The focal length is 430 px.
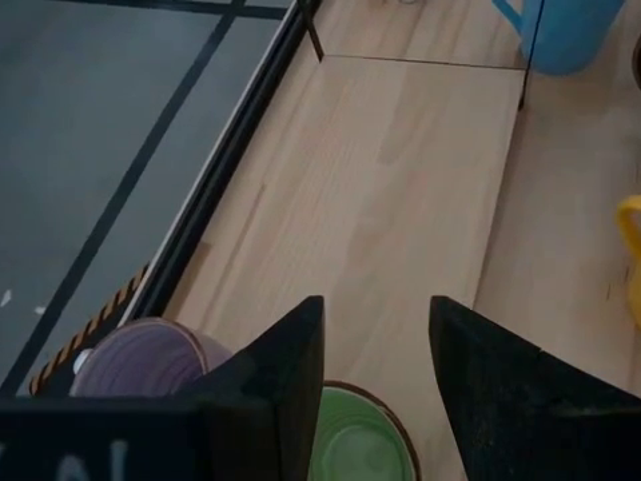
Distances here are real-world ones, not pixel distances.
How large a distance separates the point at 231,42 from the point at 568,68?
1617 millimetres

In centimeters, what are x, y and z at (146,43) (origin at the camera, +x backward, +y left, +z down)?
(-188.0, 73.9, -83.8)

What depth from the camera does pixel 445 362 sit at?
9.2 cm

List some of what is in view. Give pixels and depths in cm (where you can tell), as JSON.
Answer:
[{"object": "green mug", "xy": [362, 441], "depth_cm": 27.0}, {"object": "purple mug", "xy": [143, 364]}]

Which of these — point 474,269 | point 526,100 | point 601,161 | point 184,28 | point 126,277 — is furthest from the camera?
point 184,28

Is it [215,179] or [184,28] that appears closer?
[215,179]

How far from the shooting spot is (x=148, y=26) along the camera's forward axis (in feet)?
6.314

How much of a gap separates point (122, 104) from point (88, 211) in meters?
0.470

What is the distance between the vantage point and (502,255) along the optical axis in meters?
0.351

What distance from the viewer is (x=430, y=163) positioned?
0.353 metres

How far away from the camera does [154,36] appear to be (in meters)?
1.886

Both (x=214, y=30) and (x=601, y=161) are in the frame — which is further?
(x=214, y=30)

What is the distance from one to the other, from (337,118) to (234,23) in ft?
5.413

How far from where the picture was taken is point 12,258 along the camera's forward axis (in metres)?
1.600

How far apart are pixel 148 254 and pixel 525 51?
131.9 centimetres

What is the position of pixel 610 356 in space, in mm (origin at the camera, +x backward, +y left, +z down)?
(-301, -213, 85)

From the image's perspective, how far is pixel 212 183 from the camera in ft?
1.462

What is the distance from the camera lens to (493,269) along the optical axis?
348 mm
